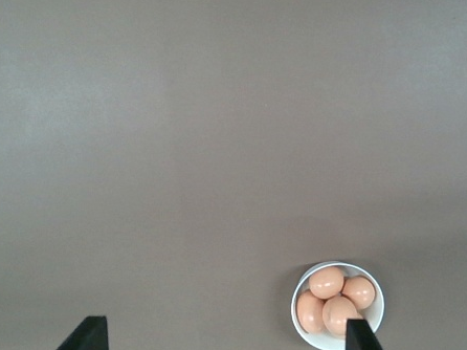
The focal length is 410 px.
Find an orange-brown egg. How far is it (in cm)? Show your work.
Position in the image: (339, 309)
Edge pixels: (326, 327), (351, 303)
Size in the image = sqrt((351 - 326)**2 + (327 - 303)**2) = 35 px
Physical size ~ 4.1 cm
Depth = focal length * physical size / size in the image = 410 * 4.1 / 35 = 48.0 cm
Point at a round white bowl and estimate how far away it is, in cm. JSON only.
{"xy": [323, 341], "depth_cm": 51.7}
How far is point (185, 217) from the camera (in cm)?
54.3
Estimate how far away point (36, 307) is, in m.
0.554
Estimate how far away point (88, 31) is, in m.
0.513
